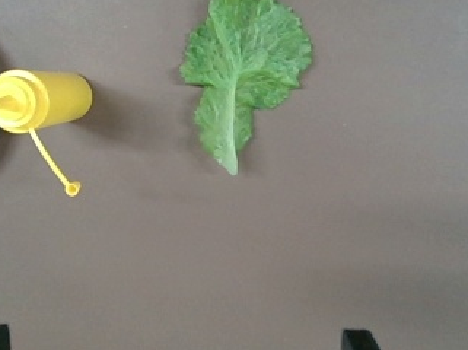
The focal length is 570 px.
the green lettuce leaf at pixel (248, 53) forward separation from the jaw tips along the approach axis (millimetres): 384
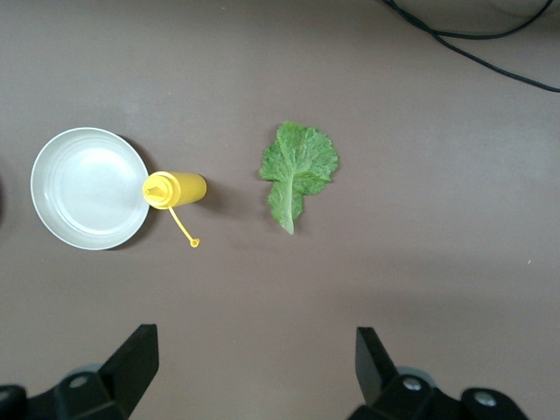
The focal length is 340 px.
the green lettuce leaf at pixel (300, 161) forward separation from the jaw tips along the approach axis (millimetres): 384
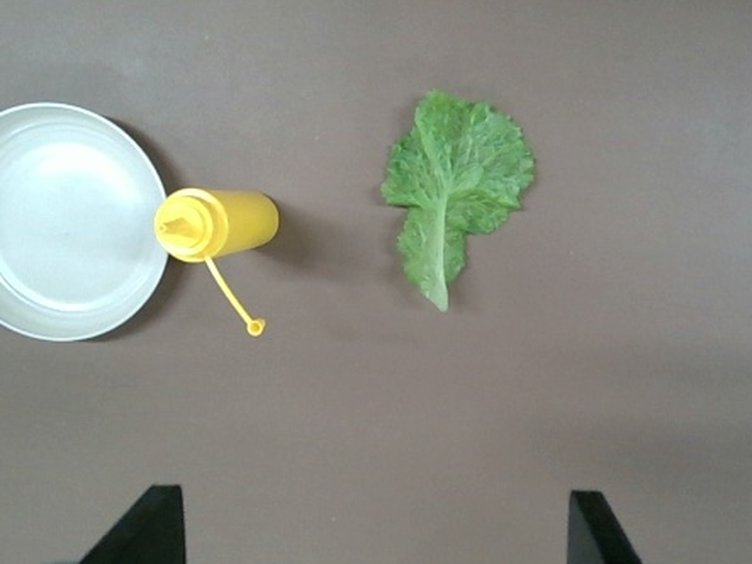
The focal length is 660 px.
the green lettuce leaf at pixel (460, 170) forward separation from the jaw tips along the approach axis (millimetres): 383
